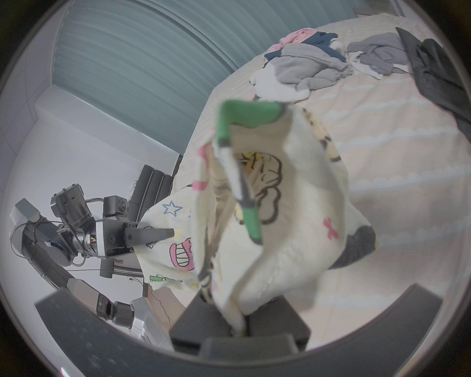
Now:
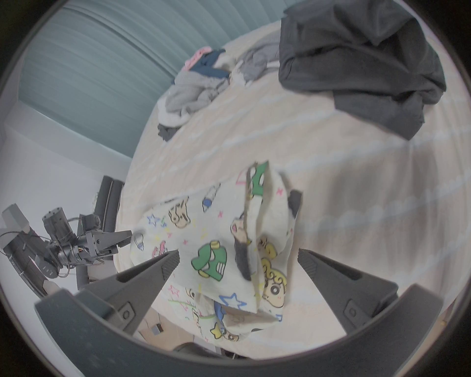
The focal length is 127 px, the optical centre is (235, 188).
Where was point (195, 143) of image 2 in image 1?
[345, 124]
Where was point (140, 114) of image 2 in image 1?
[191, 106]
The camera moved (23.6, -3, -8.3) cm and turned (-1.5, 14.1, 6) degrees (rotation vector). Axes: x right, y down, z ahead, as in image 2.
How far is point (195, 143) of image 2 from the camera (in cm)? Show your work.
Same point in image 1: (345, 124)
Lens distortion: too large to triangulate
Estimated depth ≈ 29.3 cm
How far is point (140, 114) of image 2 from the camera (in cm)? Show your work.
Same point in image 1: (191, 106)
Lens distortion: too large to triangulate
Estimated depth ≈ 124.8 cm
